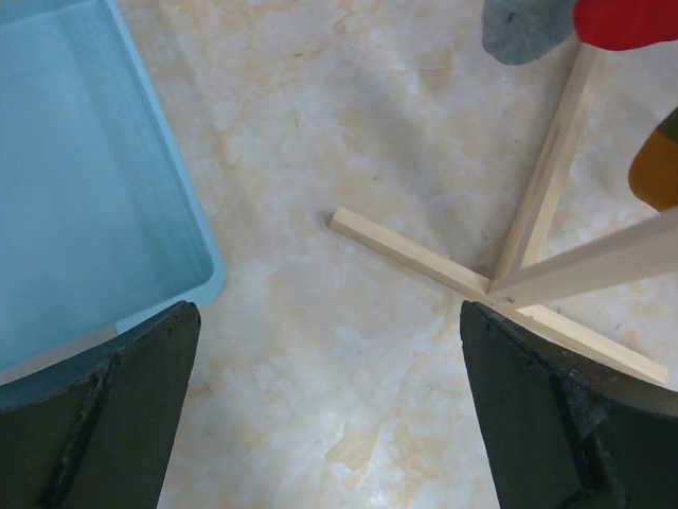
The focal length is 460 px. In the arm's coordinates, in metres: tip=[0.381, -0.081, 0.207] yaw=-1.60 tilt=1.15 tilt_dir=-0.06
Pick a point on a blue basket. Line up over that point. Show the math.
Blue basket: at (40, 233)
Spot straight below the gripper: (308, 353)
Offset right in the image ≈ -0.194 m
Offset up in the image ≈ 0.081 m
Image right, in the arm's axes = (cos(yaw), sin(yaw)) = (cos(-1.60), sin(-1.60)) = (-0.029, -1.000)
Image up, in the arm's axes = (-sin(yaw), cos(yaw)) = (1.000, -0.029)
Move = offset right × image right + offset up × image up = -0.194 × (-0.029, -1.000) + 0.081 × (1.000, -0.029) = (0.087, 0.192) m
New position = tip + move = (0.381, -0.081) + (0.087, 0.192) = (0.468, 0.111) m
Distance to move = √(0.087² + 0.192²) = 0.211 m
Lined up already (within 0.02 m)? 0.211 ≥ 0.02, so no
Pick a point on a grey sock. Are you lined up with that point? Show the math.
Grey sock: at (527, 25)
Spot straight below the gripper: (308, 353)
Offset right in the image ≈ 0.107 m
Offset up in the image ≈ 0.159 m
Image right, in the arm's axes = (cos(yaw), sin(yaw)) = (cos(-1.60), sin(-1.60)) = (-0.029, -1.000)
Image up, in the arm's axes = (-sin(yaw), cos(yaw)) = (1.000, -0.029)
Move = offset right × image right + offset up × image up = 0.107 × (-0.029, -1.000) + 0.159 × (1.000, -0.029) = (0.156, -0.112) m
New position = tip + move = (0.381, -0.081) + (0.156, -0.112) = (0.537, -0.193) m
Distance to move = √(0.156² + (-0.112)²) = 0.192 m
Lined up (within 0.02 m)? 0.192 ≥ 0.02, so no
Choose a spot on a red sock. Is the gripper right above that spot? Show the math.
Red sock: at (621, 25)
Spot straight below the gripper: (308, 353)
Offset right in the image ≈ 0.148 m
Offset up in the image ≈ 0.149 m
Image right, in the arm's axes = (cos(yaw), sin(yaw)) = (cos(-1.60), sin(-1.60)) = (-0.029, -1.000)
Image up, in the arm's axes = (-sin(yaw), cos(yaw)) = (1.000, -0.029)
Move = offset right × image right + offset up × image up = 0.148 × (-0.029, -1.000) + 0.149 × (1.000, -0.029) = (0.145, -0.152) m
New position = tip + move = (0.381, -0.081) + (0.145, -0.152) = (0.526, -0.233) m
Distance to move = √(0.145² + (-0.152)²) = 0.210 m
Lined up (within 0.02 m)? 0.210 ≥ 0.02, so no
